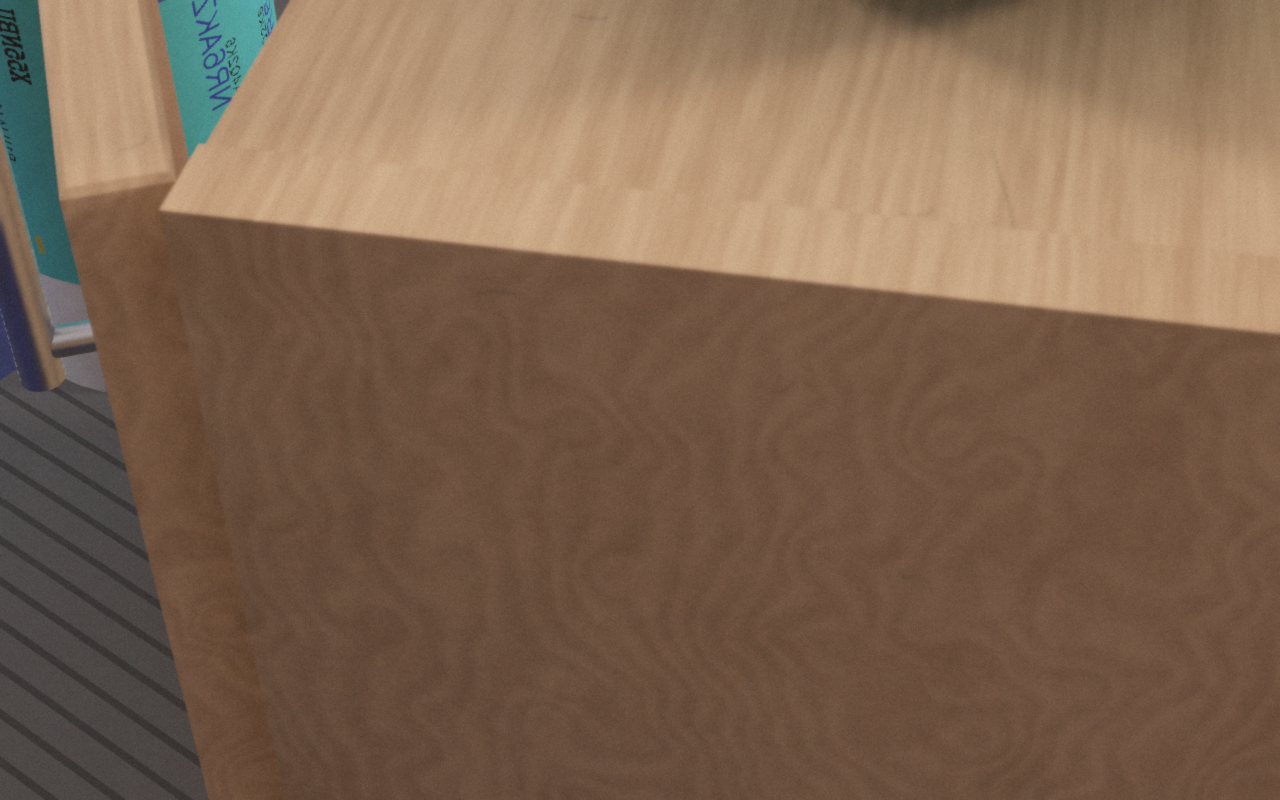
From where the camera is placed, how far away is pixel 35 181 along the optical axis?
1.950ft

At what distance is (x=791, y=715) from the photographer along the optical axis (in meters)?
0.302

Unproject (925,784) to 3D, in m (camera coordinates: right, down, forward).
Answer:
(0.039, 0.053, 0.306)

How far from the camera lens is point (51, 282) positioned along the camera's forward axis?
0.620 meters

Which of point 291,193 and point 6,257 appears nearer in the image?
point 291,193

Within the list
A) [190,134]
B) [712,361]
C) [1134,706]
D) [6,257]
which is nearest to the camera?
[712,361]

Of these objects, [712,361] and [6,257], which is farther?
[6,257]

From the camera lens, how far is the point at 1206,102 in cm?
27.5

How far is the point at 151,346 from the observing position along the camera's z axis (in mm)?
286

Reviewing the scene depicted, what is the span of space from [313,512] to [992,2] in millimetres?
112

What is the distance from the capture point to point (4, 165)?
496 millimetres

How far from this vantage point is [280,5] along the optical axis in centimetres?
229.8

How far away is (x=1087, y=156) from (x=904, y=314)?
35 millimetres

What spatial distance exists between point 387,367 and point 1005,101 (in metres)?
0.083

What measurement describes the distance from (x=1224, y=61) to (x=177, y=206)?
0.131 m

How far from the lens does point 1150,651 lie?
27.9 cm

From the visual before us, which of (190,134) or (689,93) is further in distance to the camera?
(190,134)

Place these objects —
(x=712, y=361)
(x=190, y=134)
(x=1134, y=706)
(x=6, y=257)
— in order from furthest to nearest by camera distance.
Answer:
(x=190, y=134)
(x=6, y=257)
(x=1134, y=706)
(x=712, y=361)

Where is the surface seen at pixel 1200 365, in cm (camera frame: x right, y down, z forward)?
(6.2, -0.4, 24.7)

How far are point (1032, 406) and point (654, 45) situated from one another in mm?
71

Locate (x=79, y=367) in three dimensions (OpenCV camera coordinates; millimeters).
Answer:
(-161, -9, 640)

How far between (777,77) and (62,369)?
0.303 m

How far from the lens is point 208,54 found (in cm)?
58.0
